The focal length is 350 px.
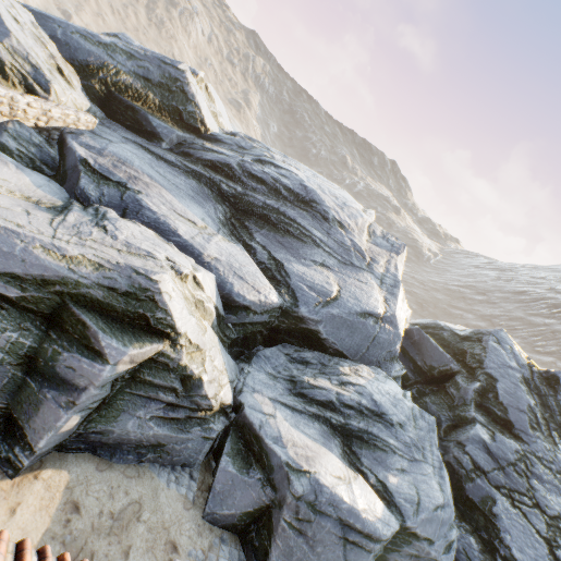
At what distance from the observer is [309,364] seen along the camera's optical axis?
38.0 ft

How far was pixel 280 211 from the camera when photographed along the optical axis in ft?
48.7

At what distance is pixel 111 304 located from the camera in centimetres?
652

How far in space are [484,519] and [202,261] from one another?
1136 centimetres

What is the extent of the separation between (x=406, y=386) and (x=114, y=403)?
13571 millimetres

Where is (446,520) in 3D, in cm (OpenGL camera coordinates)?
(424, -610, -911)

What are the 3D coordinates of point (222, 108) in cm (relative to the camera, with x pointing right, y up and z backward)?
(-414, 1246, -2469)

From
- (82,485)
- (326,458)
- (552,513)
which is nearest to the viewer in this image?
(82,485)

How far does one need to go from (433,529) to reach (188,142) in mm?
17259

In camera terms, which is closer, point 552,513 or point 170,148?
point 552,513

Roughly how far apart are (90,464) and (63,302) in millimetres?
3315

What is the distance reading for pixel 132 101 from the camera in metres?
15.8

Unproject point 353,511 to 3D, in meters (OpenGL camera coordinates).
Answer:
(1.56, -4.89, -7.62)

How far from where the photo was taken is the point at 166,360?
24.1ft

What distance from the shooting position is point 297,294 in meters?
11.7

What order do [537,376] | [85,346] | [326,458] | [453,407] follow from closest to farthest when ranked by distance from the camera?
[85,346] → [326,458] → [453,407] → [537,376]

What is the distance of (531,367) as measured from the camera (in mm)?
15783

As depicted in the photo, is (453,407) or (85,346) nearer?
(85,346)

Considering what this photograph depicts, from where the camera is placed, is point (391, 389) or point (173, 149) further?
point (173, 149)

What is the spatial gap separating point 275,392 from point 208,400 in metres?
2.47

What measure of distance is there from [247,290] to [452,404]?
33.9 ft

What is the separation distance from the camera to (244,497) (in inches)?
303

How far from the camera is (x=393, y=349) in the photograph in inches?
535
